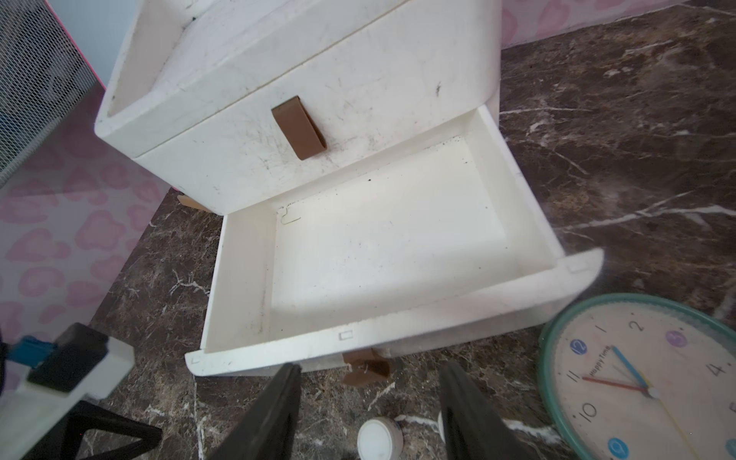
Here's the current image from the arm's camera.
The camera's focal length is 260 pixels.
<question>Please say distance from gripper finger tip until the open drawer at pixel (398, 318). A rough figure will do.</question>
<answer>5 cm</answer>
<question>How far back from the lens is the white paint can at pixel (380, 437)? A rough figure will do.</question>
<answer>22 cm</answer>
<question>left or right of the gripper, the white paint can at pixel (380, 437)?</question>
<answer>right</answer>
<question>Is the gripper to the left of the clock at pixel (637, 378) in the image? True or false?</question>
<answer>true</answer>
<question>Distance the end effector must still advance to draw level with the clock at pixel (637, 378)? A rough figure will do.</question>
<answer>6 cm</answer>
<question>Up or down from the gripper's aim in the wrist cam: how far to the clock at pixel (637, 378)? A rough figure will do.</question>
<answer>down: 8 cm</answer>
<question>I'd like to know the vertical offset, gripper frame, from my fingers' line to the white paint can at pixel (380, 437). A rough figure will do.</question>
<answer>down: 16 cm</answer>
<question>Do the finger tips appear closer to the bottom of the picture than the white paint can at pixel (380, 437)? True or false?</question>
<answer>false</answer>
